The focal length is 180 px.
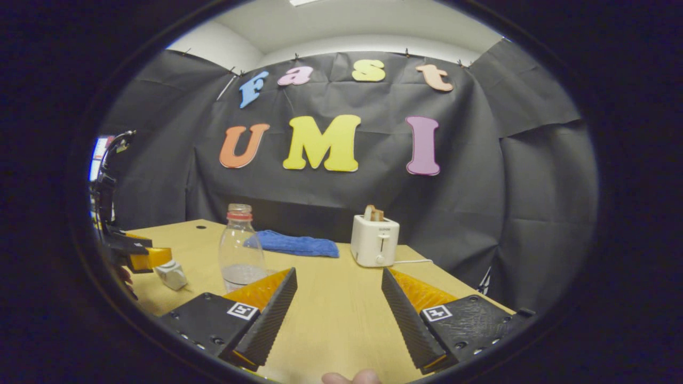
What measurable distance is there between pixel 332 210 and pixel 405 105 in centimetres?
71.0

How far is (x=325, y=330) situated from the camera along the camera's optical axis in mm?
211

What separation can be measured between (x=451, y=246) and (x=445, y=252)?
0.041 metres

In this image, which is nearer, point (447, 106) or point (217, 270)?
point (217, 270)

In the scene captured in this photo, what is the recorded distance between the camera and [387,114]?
72.9cm

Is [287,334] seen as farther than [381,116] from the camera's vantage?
No

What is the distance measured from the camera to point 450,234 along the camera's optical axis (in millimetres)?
696

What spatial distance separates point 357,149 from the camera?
758 mm

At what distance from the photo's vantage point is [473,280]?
65.4cm

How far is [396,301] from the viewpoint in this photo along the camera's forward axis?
0.331ft

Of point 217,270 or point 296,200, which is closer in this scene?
point 217,270

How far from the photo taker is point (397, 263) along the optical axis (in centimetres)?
55.9

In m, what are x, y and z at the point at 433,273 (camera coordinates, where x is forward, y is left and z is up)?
(0.465, -0.300, -0.236)

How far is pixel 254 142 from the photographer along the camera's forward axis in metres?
0.844

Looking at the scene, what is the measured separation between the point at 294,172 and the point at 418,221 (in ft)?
2.066

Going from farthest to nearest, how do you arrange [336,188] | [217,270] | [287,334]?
1. [336,188]
2. [217,270]
3. [287,334]

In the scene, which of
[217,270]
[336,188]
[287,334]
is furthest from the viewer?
[336,188]

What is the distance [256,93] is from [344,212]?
108.1 centimetres

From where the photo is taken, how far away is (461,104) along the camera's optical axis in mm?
623

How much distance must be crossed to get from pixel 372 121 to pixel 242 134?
0.748m

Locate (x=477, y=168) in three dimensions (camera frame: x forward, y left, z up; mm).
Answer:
(641, -681, 223)

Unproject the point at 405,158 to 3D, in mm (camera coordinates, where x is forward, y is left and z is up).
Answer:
(721, -299, 254)

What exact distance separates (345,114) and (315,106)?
0.179 meters
